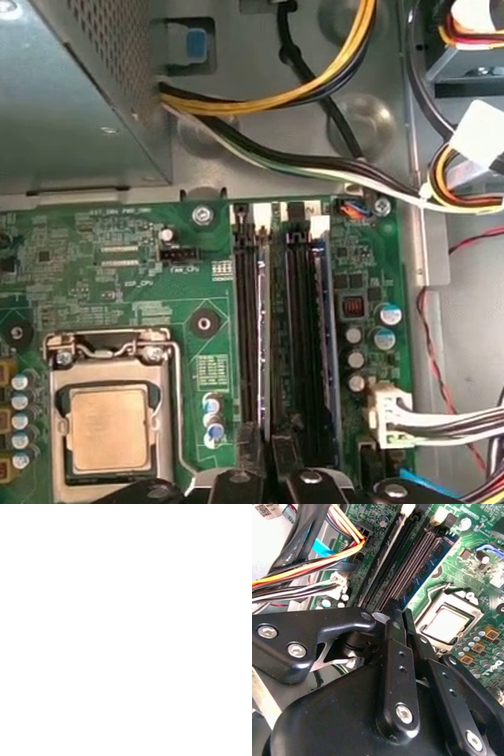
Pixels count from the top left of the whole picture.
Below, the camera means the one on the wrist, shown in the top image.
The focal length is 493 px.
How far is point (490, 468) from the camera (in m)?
0.15
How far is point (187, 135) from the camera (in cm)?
21.3
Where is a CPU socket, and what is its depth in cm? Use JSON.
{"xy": [106, 420], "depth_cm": 18.8}
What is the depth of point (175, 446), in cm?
19.2
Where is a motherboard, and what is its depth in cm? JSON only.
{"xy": [135, 253], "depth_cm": 19.9}
